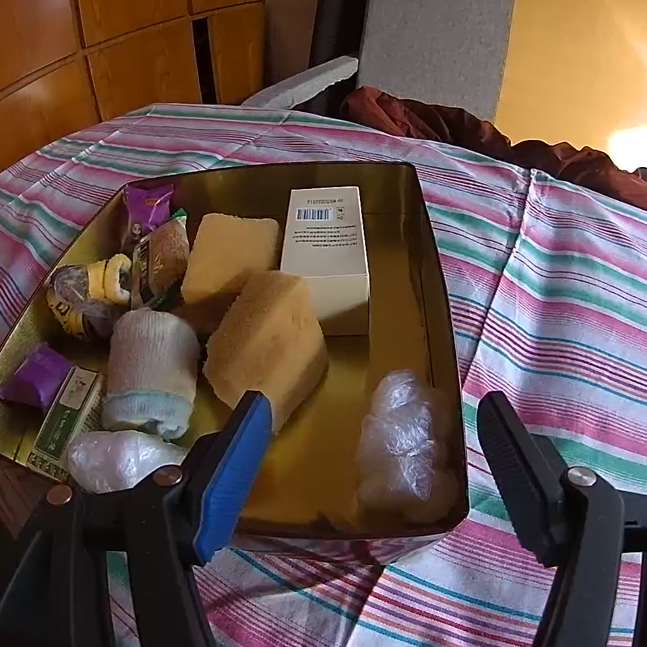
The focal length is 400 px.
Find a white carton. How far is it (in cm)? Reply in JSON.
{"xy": [326, 253], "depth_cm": 23.2}
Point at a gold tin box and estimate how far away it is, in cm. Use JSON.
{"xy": [447, 331], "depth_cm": 19.6}
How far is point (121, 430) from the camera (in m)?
0.16
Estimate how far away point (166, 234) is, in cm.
28.4
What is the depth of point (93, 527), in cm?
5.6
